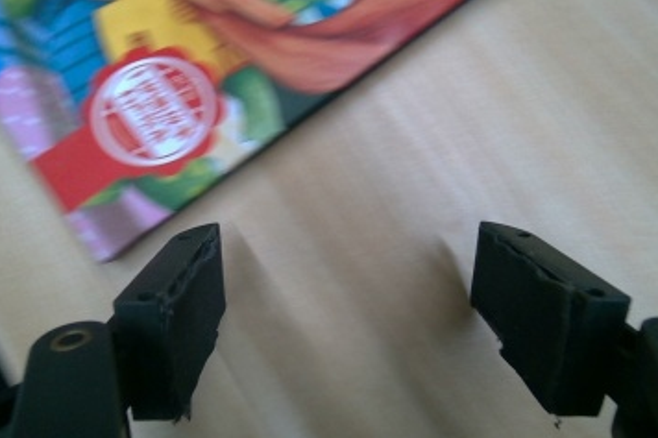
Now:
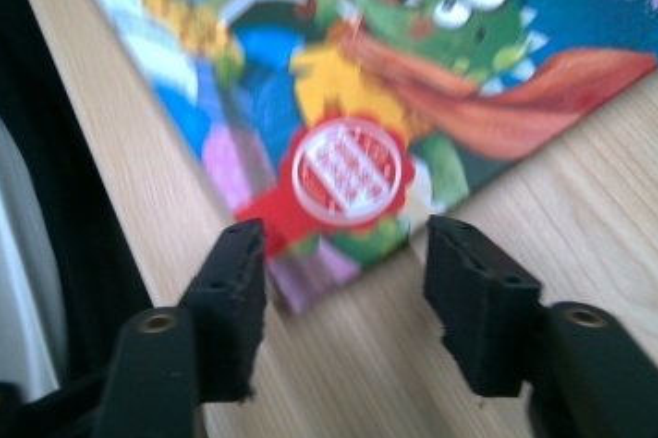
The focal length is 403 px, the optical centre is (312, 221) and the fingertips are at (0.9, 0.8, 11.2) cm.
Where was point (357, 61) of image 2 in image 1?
out of view
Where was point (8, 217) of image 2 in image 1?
out of view
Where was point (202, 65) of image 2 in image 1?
out of view
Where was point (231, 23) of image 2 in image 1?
out of view
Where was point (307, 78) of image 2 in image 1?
[110, 4]
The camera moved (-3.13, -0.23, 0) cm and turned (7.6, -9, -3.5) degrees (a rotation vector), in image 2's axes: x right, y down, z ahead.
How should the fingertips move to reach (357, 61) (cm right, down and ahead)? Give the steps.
Same point in image 1: out of view, so can't triangulate
Depth by eye ≈ 11.7 cm
Right of the camera = (x − centre x) × depth / focal length = (357 − 312) × 11.7 / 403 = 1.3 cm
Down from the camera = (y − centre y) × depth / focal length = (61 − 221) × 11.7 / 403 = -4.6 cm
Offset = (right, down, depth) − fingertips = (1.3, -4.6, 11.7) − (0.9, 0.8, 11.2) = (0.4, -5.4, 0.5) cm
Between the fingers? no
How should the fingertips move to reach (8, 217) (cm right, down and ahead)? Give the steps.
Same point in image 1: out of view, so can't triangulate
Depth by eye ≈ 16.9 cm
Right of the camera ≈ -12.9 cm
Down from the camera ≈ -0.2 cm
Offset = (right, down, depth) − fingertips = (-12.9, -0.2, 16.9) − (0.9, 0.8, 11.2) = (-13.8, -1.0, 5.7) cm
Between the fingers? no
